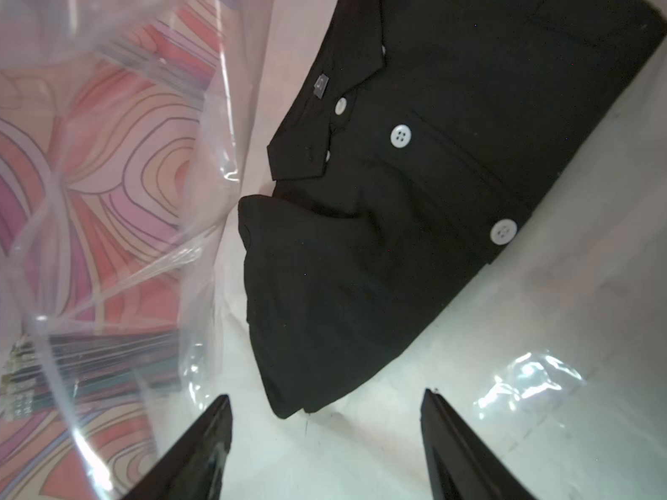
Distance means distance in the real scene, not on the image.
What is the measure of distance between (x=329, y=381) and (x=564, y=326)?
128mm

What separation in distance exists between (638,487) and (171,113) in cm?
76.1

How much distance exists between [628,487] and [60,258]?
26.23 inches

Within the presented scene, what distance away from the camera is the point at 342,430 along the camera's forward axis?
0.20 metres

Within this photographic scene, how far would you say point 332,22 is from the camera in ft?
0.85

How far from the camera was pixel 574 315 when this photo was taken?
118mm

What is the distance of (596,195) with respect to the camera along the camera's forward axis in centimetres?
11.9

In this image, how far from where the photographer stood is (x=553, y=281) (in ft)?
0.41

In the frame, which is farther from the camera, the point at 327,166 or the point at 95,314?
the point at 95,314

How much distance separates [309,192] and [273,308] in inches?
3.54

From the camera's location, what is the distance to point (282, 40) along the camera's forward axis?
37.1cm

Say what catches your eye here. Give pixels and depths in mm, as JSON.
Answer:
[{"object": "shirt", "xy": [399, 215], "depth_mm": 159}]

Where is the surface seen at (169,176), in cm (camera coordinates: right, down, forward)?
(-34.3, -14.4, 58.9)

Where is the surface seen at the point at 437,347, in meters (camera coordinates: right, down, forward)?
(0.058, 0.050, 0.158)

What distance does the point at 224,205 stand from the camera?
1.432 feet

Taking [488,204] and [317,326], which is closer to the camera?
[488,204]

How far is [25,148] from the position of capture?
444 millimetres

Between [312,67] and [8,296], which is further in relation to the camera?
[8,296]
